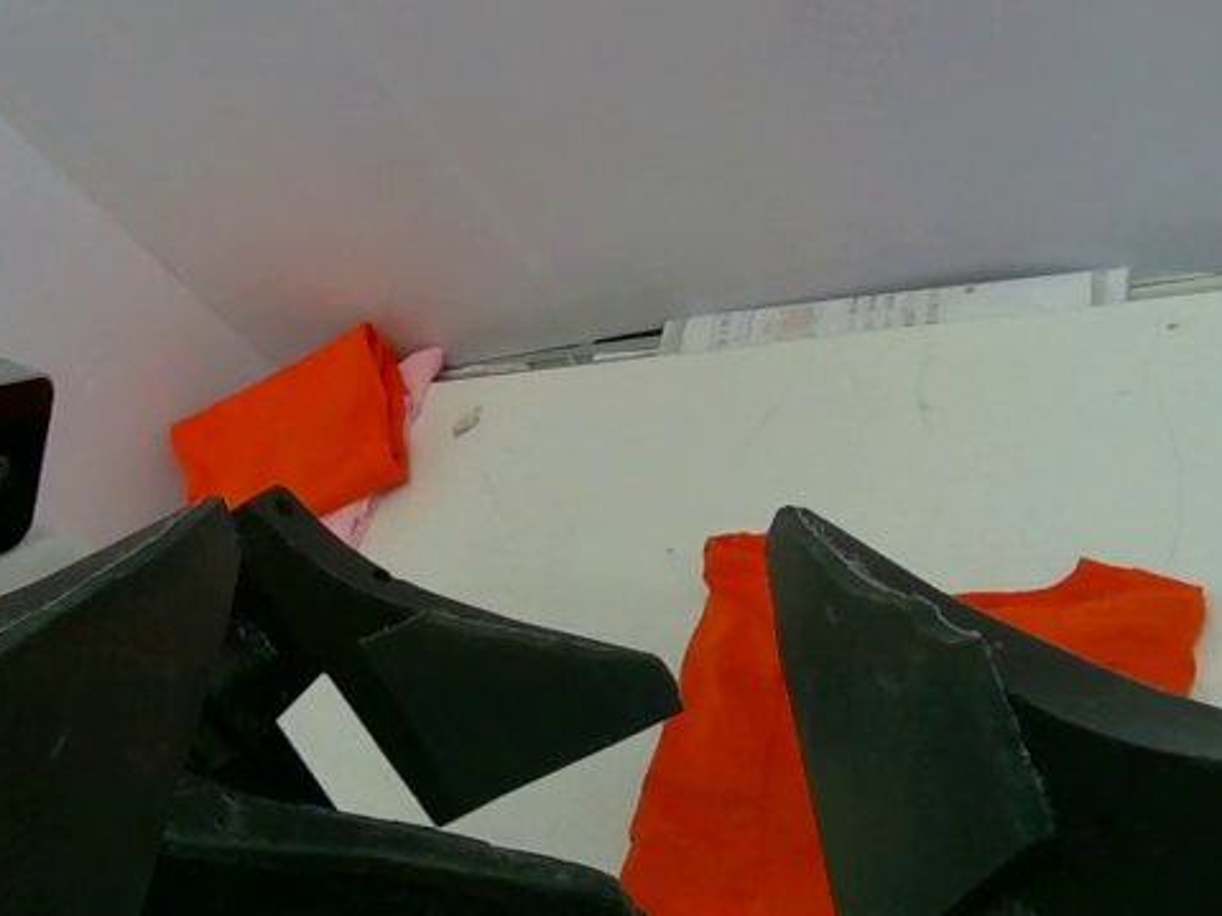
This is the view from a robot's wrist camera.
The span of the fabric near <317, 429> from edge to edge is 222 millimeters.
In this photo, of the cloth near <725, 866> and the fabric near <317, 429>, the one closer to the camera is the cloth.
